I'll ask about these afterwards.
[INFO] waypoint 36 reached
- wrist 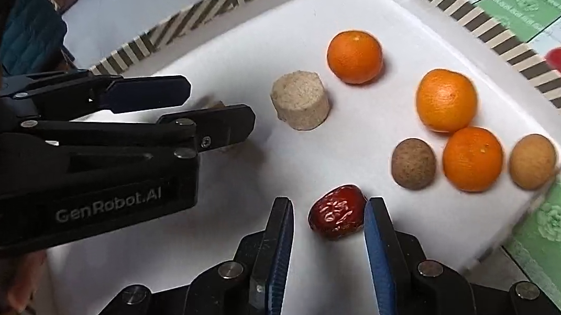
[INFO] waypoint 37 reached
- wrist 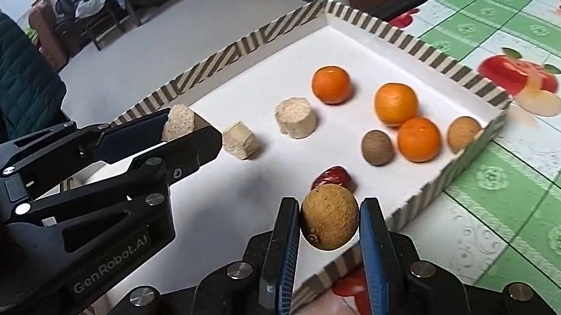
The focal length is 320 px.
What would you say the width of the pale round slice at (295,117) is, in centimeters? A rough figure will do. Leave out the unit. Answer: 3
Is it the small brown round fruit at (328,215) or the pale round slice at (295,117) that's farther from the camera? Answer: pale round slice
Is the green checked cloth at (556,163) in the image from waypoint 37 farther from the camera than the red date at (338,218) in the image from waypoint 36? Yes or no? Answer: Yes.
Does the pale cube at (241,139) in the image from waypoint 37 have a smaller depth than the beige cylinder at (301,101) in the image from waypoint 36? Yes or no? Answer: No.
